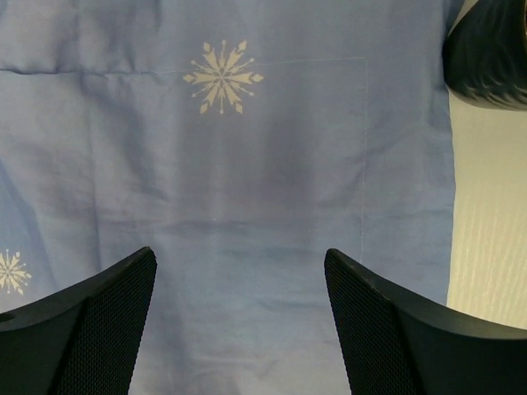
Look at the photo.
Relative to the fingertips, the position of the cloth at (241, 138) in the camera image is higher.
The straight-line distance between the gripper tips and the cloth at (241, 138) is 0.076 m.
